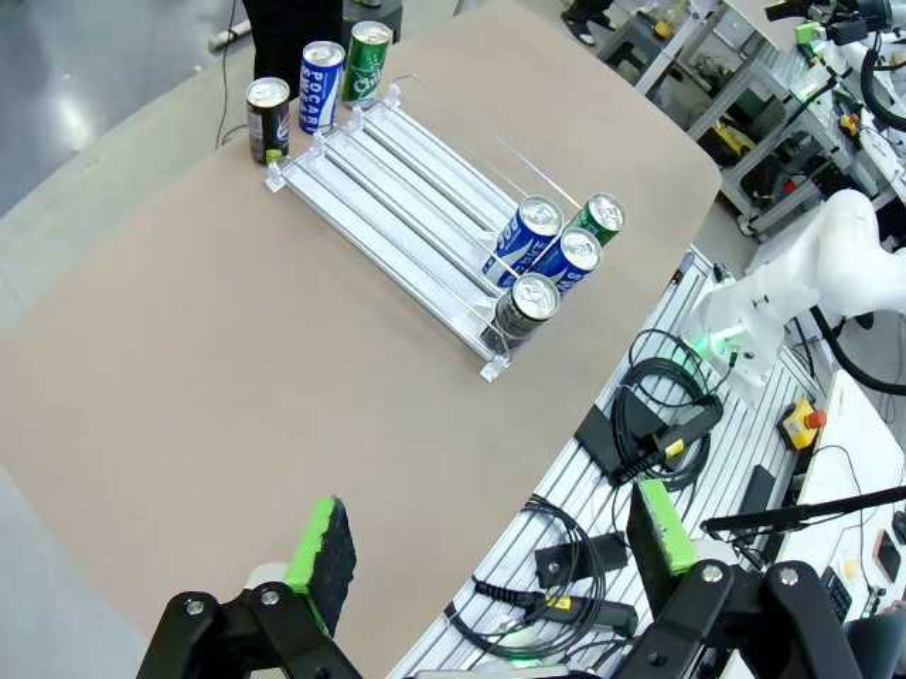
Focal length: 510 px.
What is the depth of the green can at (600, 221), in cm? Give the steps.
Physical size ≈ 4.7 cm
Endpoints: (584, 207), (615, 234)
Apparent size = √((615 - 584)² + (234 - 207)²) = 41 px
Distance from the camera = focal length · physical size / apparent size = 510 · 4.7 / 41 = 58.5 cm
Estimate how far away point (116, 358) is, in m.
0.491
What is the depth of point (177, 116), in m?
1.588
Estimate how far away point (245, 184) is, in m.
0.602
